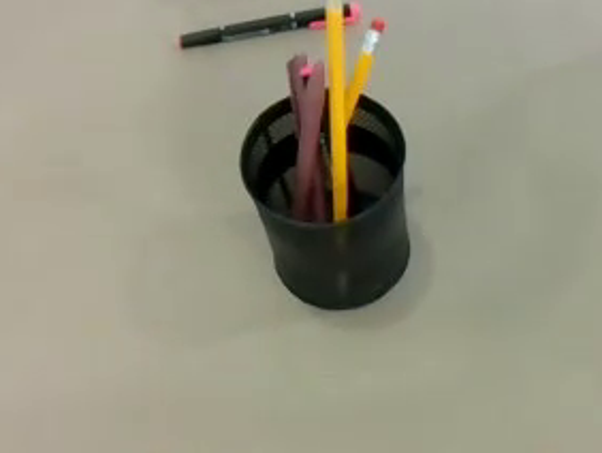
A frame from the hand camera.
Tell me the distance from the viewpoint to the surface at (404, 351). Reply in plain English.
In this image, the depth of the surface at (404, 351) is roughly 42.6cm.
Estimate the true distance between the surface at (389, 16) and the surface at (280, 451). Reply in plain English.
The surface at (389, 16) and the surface at (280, 451) are 32.2cm apart.
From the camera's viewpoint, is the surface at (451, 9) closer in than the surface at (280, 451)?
no
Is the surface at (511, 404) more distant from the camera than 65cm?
no
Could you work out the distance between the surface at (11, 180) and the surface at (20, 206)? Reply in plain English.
The Euclidean distance from the surface at (11, 180) to the surface at (20, 206) measures 2.5cm.
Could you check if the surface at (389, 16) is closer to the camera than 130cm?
yes
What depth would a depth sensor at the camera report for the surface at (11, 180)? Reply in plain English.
The surface at (11, 180) has a depth from the camera of 52.8cm.
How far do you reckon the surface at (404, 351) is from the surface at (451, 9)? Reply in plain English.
A string stretched from the surface at (404, 351) to the surface at (451, 9) would measure 26.7cm.
